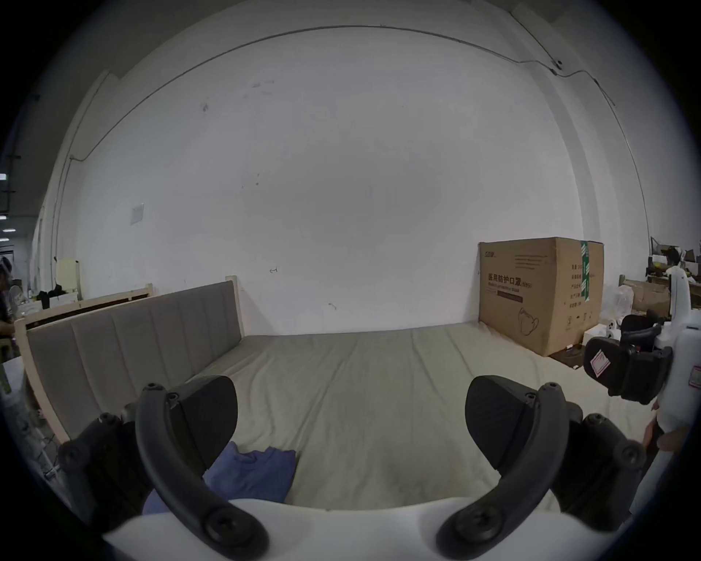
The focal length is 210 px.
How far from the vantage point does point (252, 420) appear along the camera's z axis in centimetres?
45.1

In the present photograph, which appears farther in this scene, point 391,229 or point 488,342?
point 391,229

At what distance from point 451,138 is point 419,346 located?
125.0cm

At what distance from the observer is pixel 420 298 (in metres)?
1.158

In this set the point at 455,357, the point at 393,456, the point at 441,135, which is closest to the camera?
the point at 393,456

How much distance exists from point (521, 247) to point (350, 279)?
35.87 inches

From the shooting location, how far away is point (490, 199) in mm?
1059

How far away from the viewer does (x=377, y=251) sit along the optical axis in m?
1.133

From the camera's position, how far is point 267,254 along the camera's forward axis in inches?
44.97

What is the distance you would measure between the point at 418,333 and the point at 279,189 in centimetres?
114.2

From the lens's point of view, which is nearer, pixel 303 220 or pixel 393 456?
pixel 393 456

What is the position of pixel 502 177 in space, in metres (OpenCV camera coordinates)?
(1.009, -0.690, 1.024)

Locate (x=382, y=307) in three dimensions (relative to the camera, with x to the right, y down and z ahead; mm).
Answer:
(182, 149, 1167)

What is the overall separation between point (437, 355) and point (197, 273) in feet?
4.858

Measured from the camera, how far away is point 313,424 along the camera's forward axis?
45.6 cm

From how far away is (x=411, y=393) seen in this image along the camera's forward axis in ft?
1.851

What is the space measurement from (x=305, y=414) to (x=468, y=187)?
1.393 metres

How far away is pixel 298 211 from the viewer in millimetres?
1115

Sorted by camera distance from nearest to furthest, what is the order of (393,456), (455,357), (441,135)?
(393,456)
(455,357)
(441,135)

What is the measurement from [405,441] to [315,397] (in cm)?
31.3

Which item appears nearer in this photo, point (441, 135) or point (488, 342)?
point (488, 342)

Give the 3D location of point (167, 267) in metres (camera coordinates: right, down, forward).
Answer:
(-1.345, -0.103, 1.137)

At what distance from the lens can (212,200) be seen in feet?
3.619
